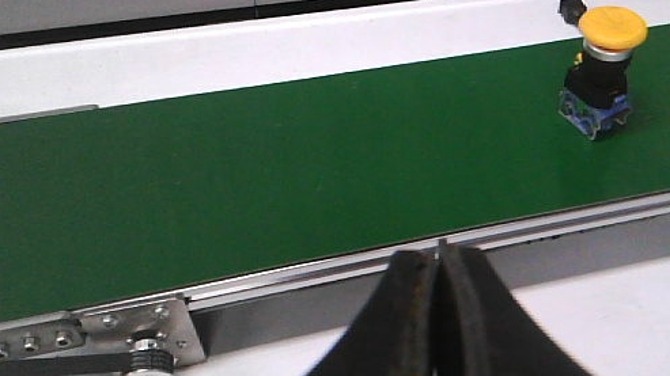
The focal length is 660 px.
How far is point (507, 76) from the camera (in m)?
0.456
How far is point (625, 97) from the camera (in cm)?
40.4
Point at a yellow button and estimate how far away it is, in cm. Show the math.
Location: (612, 27)
Endpoints: (580, 28), (647, 28)
Apparent size = 647 - 580 = 67 px
True size ~ 3.6 cm
Depth = focal length * true size / apparent size = 660 * 3.6 / 67 = 35.5 cm
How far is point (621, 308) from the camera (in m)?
0.413
